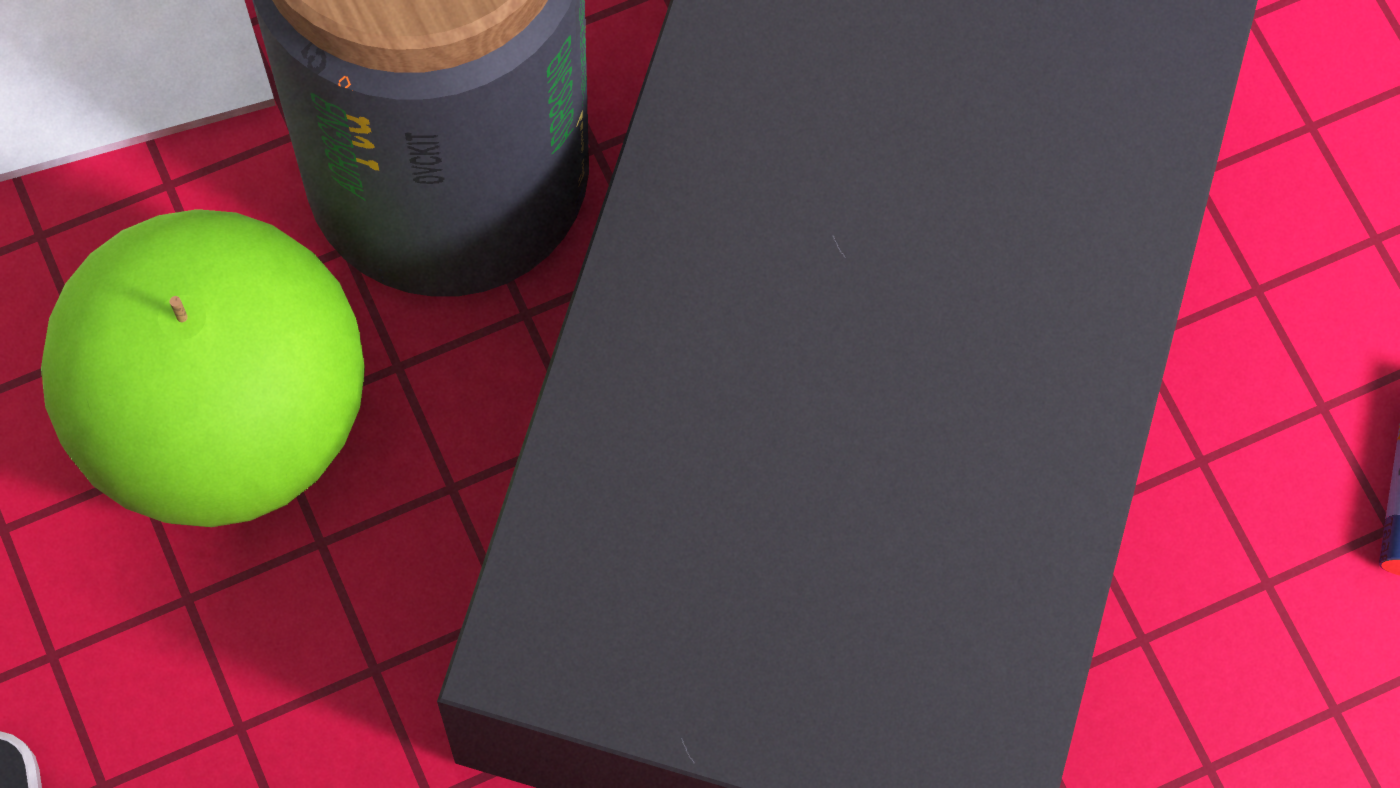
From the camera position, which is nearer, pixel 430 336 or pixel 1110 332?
pixel 1110 332

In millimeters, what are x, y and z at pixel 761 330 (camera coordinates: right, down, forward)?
(14, -14, 618)

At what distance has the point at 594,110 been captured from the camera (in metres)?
0.712

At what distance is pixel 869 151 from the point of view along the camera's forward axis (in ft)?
2.077

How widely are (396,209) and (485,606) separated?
10.2cm

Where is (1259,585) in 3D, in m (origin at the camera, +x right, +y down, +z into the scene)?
(0.139, 0.048, 0.674)

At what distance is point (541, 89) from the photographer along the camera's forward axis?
0.600 m

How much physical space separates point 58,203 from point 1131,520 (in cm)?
28.6

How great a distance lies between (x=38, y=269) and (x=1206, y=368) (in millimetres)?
300

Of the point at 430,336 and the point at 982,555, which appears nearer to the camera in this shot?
the point at 982,555

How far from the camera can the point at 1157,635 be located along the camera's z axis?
26.36 inches

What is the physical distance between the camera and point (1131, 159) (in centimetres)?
63.4

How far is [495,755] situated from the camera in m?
0.628

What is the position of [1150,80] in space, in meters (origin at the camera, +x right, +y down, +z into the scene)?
(0.107, -0.074, 0.641)

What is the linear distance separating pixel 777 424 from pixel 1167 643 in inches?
4.99

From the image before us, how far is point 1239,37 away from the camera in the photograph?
0.645 metres

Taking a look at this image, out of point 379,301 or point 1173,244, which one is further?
point 379,301

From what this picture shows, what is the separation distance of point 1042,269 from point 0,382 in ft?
0.864

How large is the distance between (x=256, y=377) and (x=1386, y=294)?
292mm

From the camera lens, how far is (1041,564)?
0.601 meters

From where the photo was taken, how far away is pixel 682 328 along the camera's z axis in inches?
24.30
